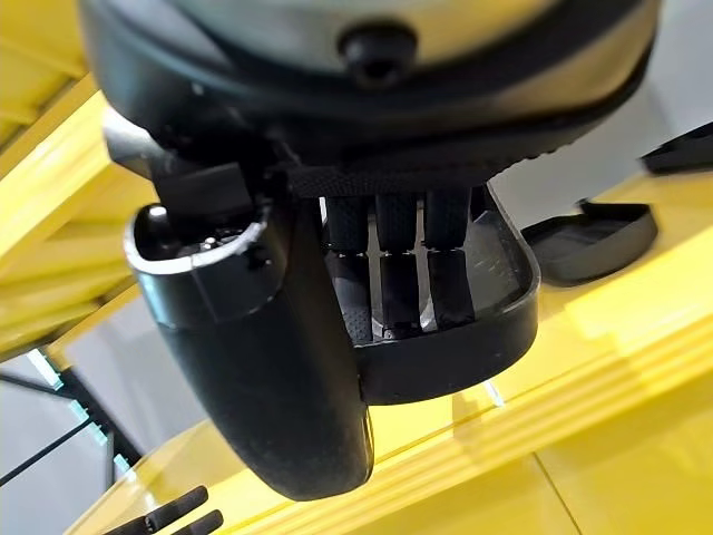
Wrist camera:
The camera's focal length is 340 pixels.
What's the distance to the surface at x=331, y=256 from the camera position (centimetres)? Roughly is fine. about 13 centimetres
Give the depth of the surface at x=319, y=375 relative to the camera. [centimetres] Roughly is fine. about 8 centimetres
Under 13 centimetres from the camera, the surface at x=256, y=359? yes
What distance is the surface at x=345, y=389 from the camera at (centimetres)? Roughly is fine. about 9 centimetres
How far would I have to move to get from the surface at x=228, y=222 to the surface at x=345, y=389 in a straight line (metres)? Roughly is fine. about 0.05 metres
